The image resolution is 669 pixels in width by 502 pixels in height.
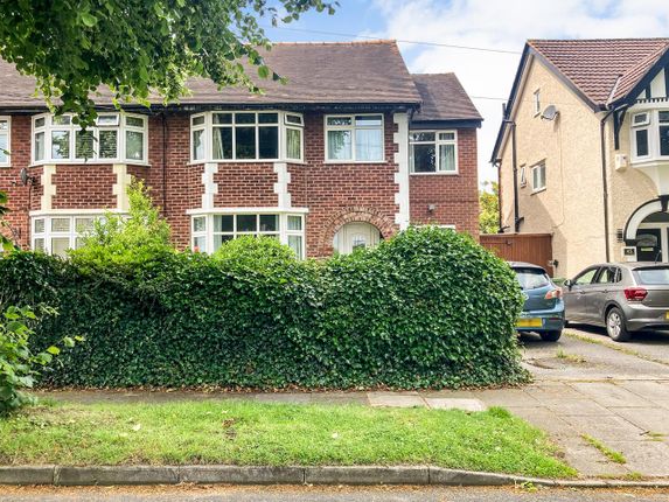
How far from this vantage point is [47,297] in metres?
6.81

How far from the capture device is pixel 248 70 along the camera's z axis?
54.3ft

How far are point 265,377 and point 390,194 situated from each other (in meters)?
9.11

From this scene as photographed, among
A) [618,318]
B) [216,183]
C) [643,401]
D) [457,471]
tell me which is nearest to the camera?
[457,471]

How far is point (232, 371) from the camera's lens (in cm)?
686

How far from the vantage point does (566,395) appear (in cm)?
666

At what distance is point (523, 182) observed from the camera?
23471 millimetres

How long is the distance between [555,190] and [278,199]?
11321mm

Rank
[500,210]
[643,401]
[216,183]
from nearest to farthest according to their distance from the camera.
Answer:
1. [643,401]
2. [216,183]
3. [500,210]

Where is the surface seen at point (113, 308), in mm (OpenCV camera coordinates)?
(-2888, 756, 6863)

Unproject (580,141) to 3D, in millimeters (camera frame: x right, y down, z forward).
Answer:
(8265, -3668, 18110)

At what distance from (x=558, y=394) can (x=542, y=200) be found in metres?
16.0

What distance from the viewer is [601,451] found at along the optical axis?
187 inches

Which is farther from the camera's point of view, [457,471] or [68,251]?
[68,251]

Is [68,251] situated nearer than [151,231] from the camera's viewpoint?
Yes

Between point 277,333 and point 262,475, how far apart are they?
2.84 m

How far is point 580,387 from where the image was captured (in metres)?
7.11

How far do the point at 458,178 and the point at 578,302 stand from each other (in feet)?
19.6

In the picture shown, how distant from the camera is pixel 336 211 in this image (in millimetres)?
14915

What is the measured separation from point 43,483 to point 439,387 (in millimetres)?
4600

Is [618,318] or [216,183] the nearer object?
[618,318]

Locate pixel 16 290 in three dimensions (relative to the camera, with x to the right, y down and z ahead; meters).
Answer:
(-4.13, 0.51, 6.79)

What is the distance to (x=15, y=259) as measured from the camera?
6.76m
